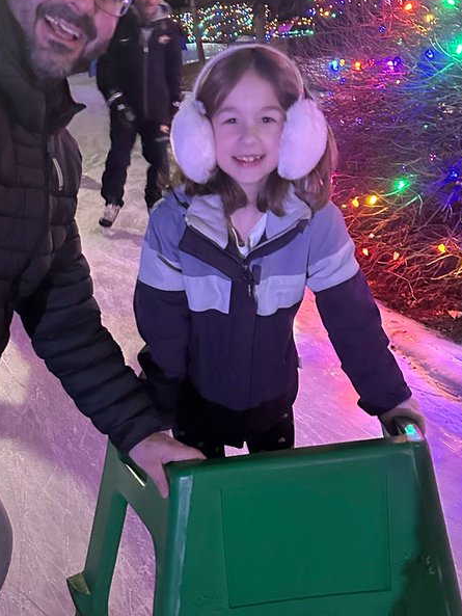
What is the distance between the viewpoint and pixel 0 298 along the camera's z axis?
1.13 meters

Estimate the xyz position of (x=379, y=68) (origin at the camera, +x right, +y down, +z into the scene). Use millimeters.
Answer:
(819, -1333, 4697)

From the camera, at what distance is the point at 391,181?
15.6 ft

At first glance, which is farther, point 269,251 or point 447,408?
point 447,408

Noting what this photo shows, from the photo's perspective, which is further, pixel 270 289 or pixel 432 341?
pixel 432 341

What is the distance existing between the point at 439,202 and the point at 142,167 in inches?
122

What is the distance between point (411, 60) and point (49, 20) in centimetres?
367

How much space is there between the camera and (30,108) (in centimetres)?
107

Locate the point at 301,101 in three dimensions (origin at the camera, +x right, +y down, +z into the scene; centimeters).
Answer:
(14, -41, 164)

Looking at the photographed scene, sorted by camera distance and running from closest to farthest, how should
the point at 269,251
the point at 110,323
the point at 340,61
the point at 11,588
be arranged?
the point at 269,251, the point at 11,588, the point at 110,323, the point at 340,61

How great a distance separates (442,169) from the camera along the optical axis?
14.6 feet

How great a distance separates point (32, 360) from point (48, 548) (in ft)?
4.44

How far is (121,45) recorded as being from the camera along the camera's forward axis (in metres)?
5.03

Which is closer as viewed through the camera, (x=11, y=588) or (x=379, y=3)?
(x=11, y=588)

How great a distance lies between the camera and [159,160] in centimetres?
541

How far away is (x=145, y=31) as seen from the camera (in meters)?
5.04

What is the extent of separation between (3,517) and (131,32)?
13.5 feet

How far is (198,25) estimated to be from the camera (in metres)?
15.8

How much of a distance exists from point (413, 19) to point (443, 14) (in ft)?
0.77

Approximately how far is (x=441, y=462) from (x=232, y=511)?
1500 millimetres

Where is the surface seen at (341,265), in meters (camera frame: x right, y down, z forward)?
(0.23, -0.09, 1.70)

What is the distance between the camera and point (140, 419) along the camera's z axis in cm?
147

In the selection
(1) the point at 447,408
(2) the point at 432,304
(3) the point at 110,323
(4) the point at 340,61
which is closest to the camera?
(1) the point at 447,408
